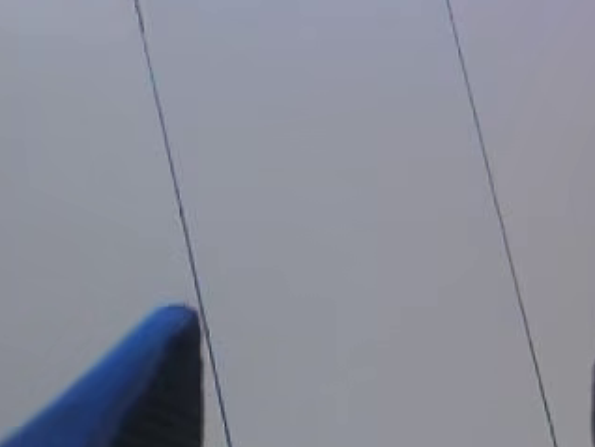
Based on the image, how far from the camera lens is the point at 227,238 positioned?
112.9 centimetres

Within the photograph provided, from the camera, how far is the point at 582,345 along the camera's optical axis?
115.9 cm

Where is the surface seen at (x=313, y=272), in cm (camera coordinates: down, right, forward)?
(5.9, 2.0, 113.7)

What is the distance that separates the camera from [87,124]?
3.663 ft

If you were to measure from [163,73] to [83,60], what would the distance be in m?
0.094

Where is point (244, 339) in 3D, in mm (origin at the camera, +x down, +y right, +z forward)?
(137, -62, 1133)

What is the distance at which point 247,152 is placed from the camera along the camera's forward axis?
1.129 m

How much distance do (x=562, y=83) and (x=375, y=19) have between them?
0.257m

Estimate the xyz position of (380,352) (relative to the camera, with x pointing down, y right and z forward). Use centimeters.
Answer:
(15.7, 10.2, 114.3)

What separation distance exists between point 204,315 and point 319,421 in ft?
0.615

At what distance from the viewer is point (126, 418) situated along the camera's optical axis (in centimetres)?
9.4

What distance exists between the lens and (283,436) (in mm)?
1137

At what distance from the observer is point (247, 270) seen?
1132 mm

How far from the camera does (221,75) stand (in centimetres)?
112.6

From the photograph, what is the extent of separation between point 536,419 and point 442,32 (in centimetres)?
49.8

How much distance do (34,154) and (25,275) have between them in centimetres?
14.1

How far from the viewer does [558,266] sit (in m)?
1.156

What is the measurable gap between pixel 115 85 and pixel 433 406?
548mm
